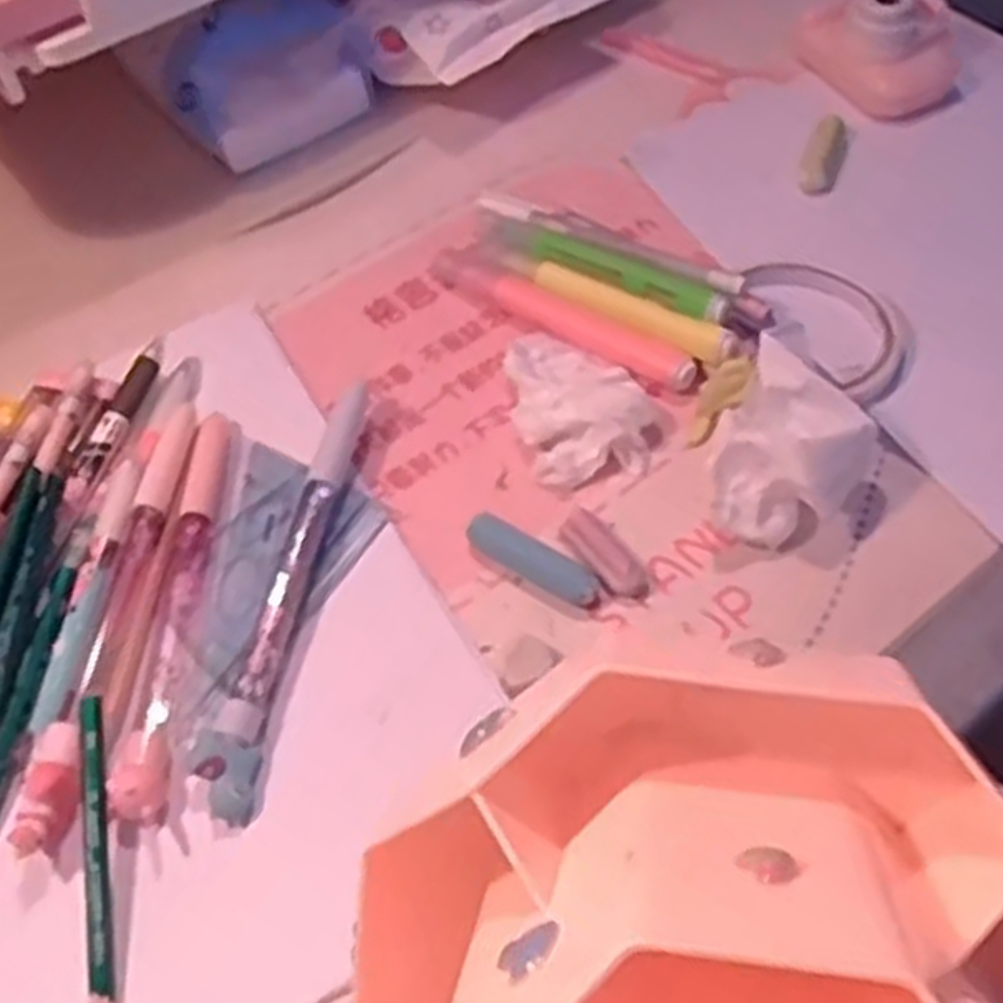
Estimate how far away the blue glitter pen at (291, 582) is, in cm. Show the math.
Opposite edges: (353, 389), (223, 824)
True size across the line of sight ≈ 17.0 cm
Apparent size = √((353 − 223)² + (824 − 389)²) = 454 px
Focal length ≈ 1170 px
Distance from the camera = focal length × true size ÷ apparent size = 1170 × 17.0 ÷ 454 = 43.8 cm
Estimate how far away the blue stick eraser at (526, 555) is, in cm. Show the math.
Opposite edges: (467, 529), (603, 599)
True size across the line of sight ≈ 5.8 cm
Apparent size = √((603 − 467)² + (599 − 529)²) = 153 px
Distance from the camera = focal length × true size ÷ apparent size = 1170 × 5.8 ÷ 153 = 44.4 cm
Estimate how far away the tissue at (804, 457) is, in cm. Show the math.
Opposite edges: (827, 379), (743, 545)
True size across the line of sight ≈ 7.0 cm
Apparent size = √((827 − 743)² + (545 − 379)²) = 186 px
Distance from the camera = focal length × true size ÷ apparent size = 1170 × 7.0 ÷ 186 = 44.0 cm
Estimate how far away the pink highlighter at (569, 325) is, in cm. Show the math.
Opposite edges: (442, 260), (695, 387)
True size across the line of sight ≈ 12.5 cm
Apparent size = √((695 − 442)² + (387 − 260)²) = 283 px
Distance from the camera = focal length × true size ÷ apparent size = 1170 × 12.5 ÷ 283 = 51.7 cm
